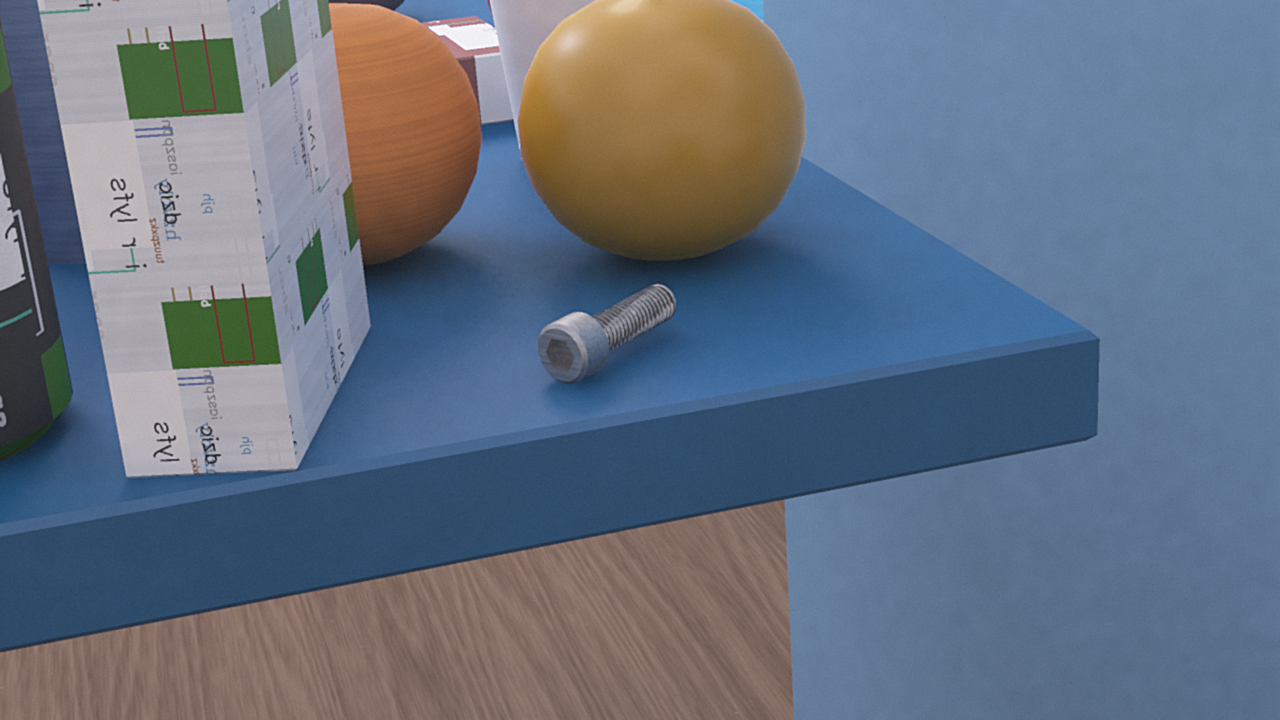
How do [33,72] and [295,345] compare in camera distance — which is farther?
[33,72]

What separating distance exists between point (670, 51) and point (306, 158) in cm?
11.0

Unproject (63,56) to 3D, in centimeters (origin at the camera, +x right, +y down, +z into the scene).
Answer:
(-11.7, -6.2, 36.5)

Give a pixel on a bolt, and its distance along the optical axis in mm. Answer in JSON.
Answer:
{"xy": [600, 334], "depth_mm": 432}

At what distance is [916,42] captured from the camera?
0.958m

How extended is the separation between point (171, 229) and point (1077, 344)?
218 mm

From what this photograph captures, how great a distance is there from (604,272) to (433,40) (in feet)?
0.274

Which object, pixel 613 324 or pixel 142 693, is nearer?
pixel 613 324

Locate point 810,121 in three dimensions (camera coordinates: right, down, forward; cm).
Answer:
(10.7, -15.0, 112.8)

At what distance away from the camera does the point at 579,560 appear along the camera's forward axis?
169.1 cm

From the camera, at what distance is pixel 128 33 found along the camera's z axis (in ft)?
1.191

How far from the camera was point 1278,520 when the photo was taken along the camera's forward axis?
27.86 inches

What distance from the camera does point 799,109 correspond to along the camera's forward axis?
501 mm

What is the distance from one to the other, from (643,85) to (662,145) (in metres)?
0.017

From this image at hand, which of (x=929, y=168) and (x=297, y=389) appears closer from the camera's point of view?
(x=297, y=389)

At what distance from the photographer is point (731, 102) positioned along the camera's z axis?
18.88 inches

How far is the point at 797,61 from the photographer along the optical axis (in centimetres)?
113.3

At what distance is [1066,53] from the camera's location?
807 millimetres
